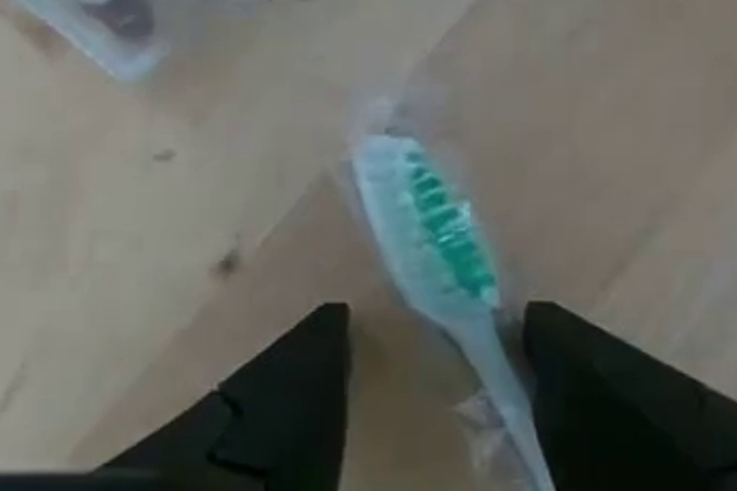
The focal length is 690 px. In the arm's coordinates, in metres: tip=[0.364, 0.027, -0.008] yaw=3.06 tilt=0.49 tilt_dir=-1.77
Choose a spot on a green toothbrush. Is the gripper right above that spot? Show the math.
Green toothbrush: at (432, 231)
Going straight down, the gripper lands at: (432, 325)
Error right in the image ≈ -0.001 m
Error up in the image ≈ 0.014 m
Image right, in the arm's axes = (cos(yaw), sin(yaw)) = (cos(3.06), sin(3.06)) = (-0.997, 0.082)
Image up, in the arm's axes = (-sin(yaw), cos(yaw)) = (-0.082, -0.997)
Move = error right * image right + error up * image up = -0.001 * (-0.997, 0.082) + 0.014 * (-0.082, -0.997) = (0.000, -0.014) m
Goal = tip + move = (0.364, 0.027) + (0.000, -0.014) = (0.364, 0.013) m
Length of the move = sqrt(0.000^2 + (-0.014)^2) = 0.014 m
Lined up (within 0.02 m)? 0.014 < 0.02, so yes
